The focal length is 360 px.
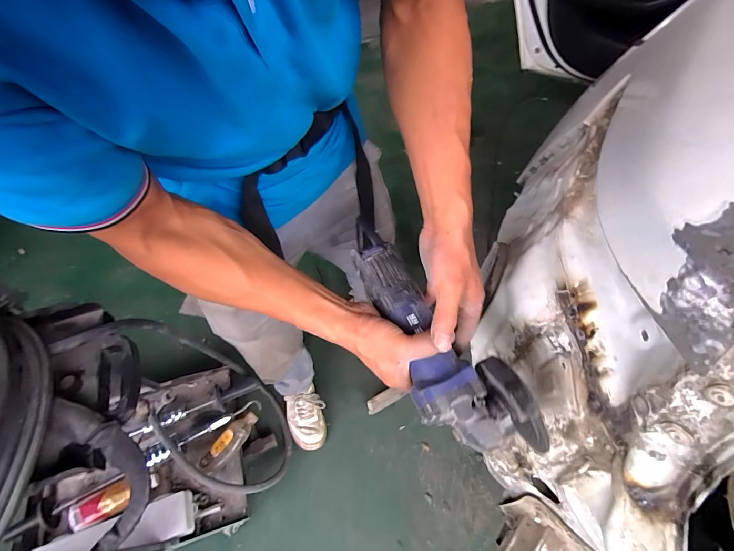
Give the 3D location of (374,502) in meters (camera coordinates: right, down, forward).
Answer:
(0.021, 0.638, 1.024)

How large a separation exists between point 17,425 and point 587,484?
696 mm

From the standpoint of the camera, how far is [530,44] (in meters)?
1.682

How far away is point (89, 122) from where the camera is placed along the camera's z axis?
0.716 ft

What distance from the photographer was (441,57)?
351mm

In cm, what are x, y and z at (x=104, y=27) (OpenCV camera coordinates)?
(-13.6, -12.9, 18.9)

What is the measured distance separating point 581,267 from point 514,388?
0.184m

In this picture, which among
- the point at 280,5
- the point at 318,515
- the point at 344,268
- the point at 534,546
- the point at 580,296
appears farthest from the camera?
the point at 318,515

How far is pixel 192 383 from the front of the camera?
3.570 ft

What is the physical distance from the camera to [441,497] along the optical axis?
40.22 inches

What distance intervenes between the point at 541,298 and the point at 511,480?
31.9 centimetres

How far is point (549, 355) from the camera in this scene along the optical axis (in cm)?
46.1

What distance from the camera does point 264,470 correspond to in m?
1.037

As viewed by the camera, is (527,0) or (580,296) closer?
(580,296)

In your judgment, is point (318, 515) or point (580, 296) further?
point (318, 515)

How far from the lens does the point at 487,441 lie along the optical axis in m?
0.350

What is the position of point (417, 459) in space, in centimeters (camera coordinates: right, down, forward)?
(14.9, 54.5, 107.7)

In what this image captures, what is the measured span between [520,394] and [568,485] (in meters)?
0.213

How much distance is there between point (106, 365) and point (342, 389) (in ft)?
2.262

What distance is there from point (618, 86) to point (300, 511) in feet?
3.843

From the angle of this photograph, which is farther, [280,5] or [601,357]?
[601,357]

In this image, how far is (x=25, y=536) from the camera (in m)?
0.873

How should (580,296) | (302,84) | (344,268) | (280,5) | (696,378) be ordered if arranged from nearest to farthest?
(280,5) < (696,378) < (302,84) < (580,296) < (344,268)
